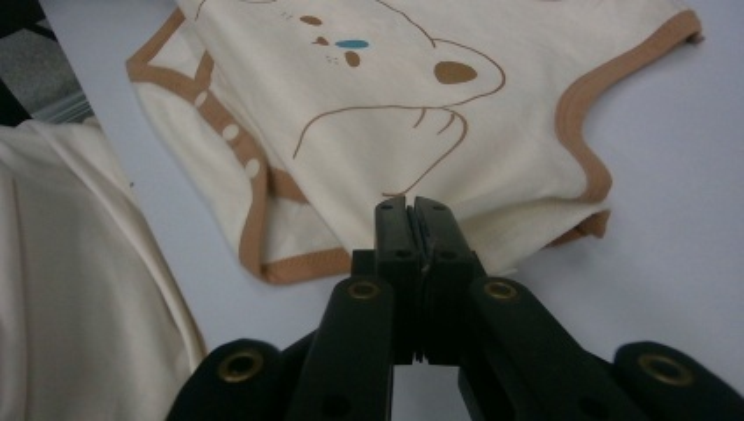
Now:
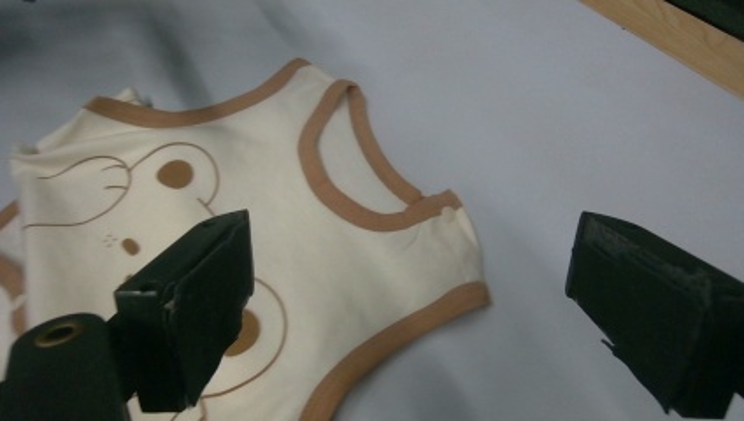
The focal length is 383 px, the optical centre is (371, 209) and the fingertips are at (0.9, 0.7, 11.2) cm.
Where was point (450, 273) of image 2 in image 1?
[660, 8]
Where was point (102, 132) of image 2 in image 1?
out of view
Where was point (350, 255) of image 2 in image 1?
[536, 19]
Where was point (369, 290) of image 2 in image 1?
[569, 41]
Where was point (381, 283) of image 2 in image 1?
[580, 35]
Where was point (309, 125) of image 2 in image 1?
out of view
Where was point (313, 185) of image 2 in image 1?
out of view
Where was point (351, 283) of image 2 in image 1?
[548, 38]
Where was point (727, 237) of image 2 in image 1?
out of view
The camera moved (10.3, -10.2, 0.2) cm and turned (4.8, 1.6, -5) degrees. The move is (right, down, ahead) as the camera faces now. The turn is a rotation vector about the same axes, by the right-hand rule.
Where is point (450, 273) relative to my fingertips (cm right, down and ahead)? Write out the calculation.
In image 1: (660, 8)
Lens distortion: small
With the camera's turn undone = (660, 8) rotated by (-4.8, -1.6, 5) degrees = (648, 74)
Parallax in y = 74 - 273 = -199 px
Pixels from centre = 74 - 209 = -135 px
Depth = (focal length * move down - pixels from centre * move ahead) / parallax = (383 * (-10.2) - (-135) * 0.2) / (-199) = (-3906.6 - (-27)) / (-199) = -3879.6 / (-199) = 19.5 cm
Right of the camera = (x - centre x) * depth / focal length = (450 - 371) * 19.5 / 383 = 4.0 cm
Down from the camera = (y - centre y) * depth / focal length = (273 - 209) * 19.5 / 383 = 3.3 cm
From the fingertips = (right, down, depth) - fingertips = (4.0, 3.3, 19.5) - (0.9, 0.7, 11.2) = (3.1, 2.6, 8.3) cm
Between the fingers? no
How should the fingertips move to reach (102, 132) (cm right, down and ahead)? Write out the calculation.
In image 1: out of view, so can't triangulate
Depth by eye: about 25.9 cm
Right of the camera: about -18.4 cm
Down from the camera: about -5.3 cm
From the fingertips = (right, down, depth) - fingertips = (-18.4, -5.3, 25.9) - (0.9, 0.7, 11.2) = (-19.3, -6.0, 14.7) cm
Between the fingers? no
